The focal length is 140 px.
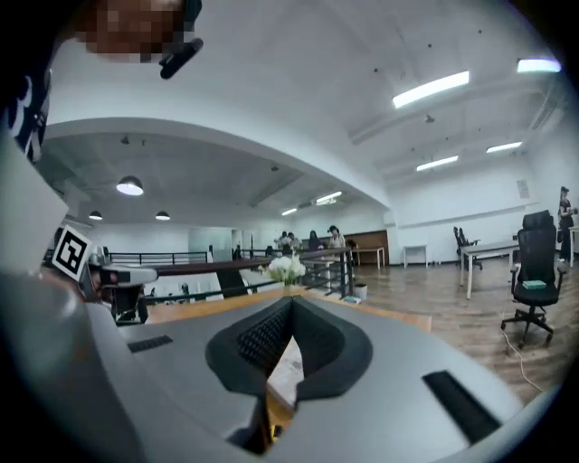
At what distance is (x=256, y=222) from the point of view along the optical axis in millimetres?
7480

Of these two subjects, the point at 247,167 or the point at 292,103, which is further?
the point at 247,167

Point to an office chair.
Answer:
(531, 270)

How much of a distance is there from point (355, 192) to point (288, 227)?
20.057 feet

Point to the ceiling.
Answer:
(437, 88)

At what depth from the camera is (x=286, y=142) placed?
159.2 centimetres

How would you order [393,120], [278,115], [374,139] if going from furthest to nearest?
[374,139], [393,120], [278,115]

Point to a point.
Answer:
[292,299]

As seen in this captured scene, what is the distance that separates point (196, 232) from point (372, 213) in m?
8.974

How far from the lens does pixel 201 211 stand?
5748mm

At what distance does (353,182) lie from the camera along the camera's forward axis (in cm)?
262.8

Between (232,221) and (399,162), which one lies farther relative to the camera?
(232,221)

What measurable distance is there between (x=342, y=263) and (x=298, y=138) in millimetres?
2127

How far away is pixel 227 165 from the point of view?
3954 mm

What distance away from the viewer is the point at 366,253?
221.56 inches

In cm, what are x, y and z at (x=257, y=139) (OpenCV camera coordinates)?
(-37.8, -98.7, 132.3)

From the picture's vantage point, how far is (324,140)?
2.183 meters

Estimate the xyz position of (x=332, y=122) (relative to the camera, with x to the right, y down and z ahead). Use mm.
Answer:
(907, -2401, 2546)

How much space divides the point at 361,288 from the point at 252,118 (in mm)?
3167

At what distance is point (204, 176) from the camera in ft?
14.179
